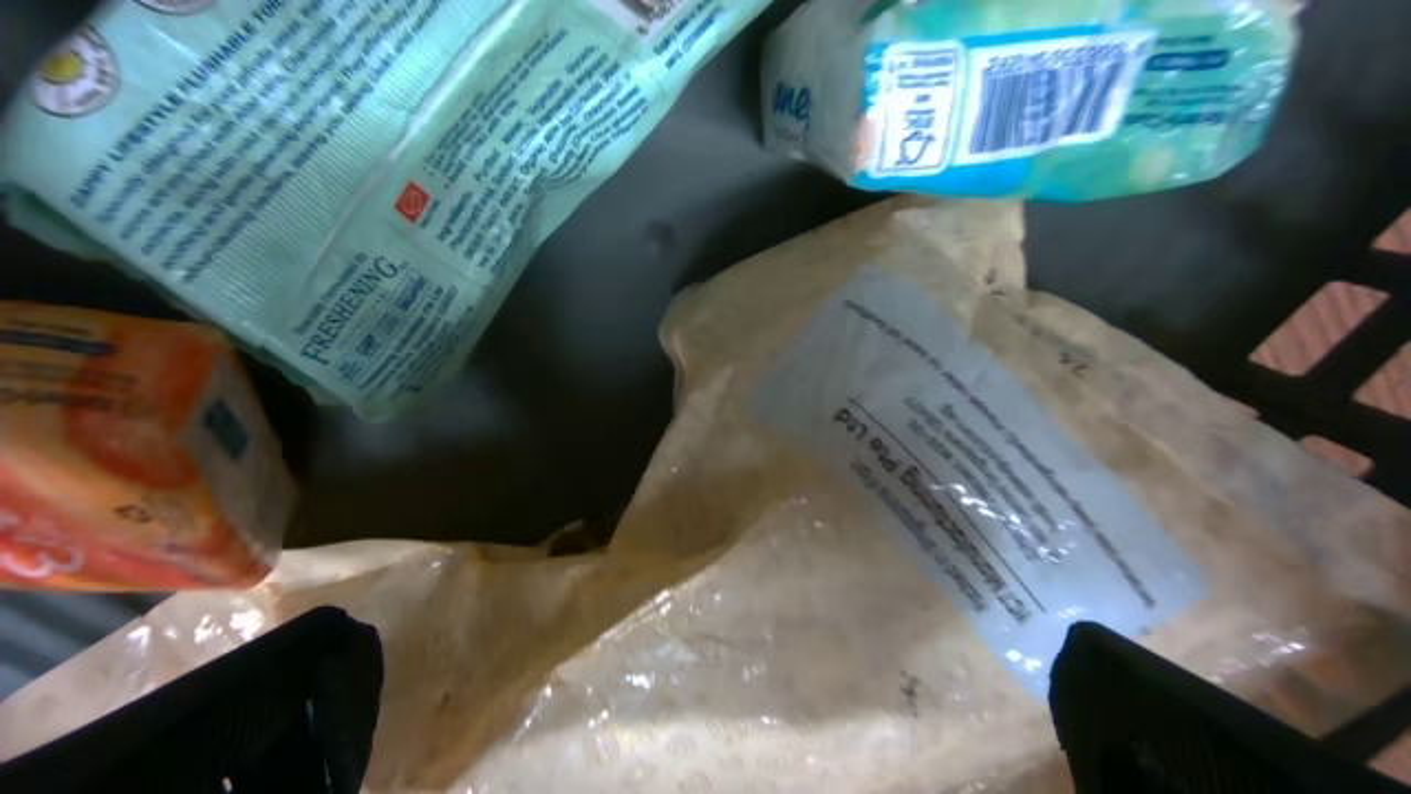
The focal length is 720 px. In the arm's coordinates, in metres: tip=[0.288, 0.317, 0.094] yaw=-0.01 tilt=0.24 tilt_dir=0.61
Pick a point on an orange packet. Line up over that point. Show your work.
Orange packet: at (144, 475)
Spot straight below the gripper: (687, 603)
Error right in the image ≈ -0.076 m
Error up in the image ≈ 0.018 m
Image right, in the arm's axes = (cos(yaw), sin(yaw)) = (cos(-0.01), sin(-0.01)) = (1.000, -0.010)
Image up, in the arm's axes = (-sin(yaw), cos(yaw)) = (0.010, 1.000)
Move = error right × image right + error up × image up = -0.076 × (1.000, -0.010) + 0.018 × (0.010, 1.000) = (-0.076, 0.019) m
New position = tip + move = (0.288, 0.317) + (-0.076, 0.019) = (0.212, 0.336) m
Distance to move = √((-0.076)² + 0.019²) = 0.078 m
Already lined up (within 0.02 m)? 0.078 ≥ 0.02, so no
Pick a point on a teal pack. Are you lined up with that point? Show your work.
Teal pack: at (325, 157)
Spot straight below the gripper: (687, 603)
Error right in the image ≈ -0.050 m
Error up in the image ≈ 0.063 m
Image right, in the arm's axes = (cos(yaw), sin(yaw)) = (cos(-0.01), sin(-0.01)) = (1.000, -0.010)
Image up, in the arm's axes = (-sin(yaw), cos(yaw)) = (0.010, 1.000)
Move = error right × image right + error up × image up = -0.050 × (1.000, -0.010) + 0.063 × (0.010, 1.000) = (-0.049, 0.064) m
New position = tip + move = (0.288, 0.317) + (-0.049, 0.064) = (0.239, 0.381) m
Distance to move = √((-0.049)² + 0.064²) = 0.081 m
Lined up (within 0.02 m)? 0.081 ≥ 0.02, so no
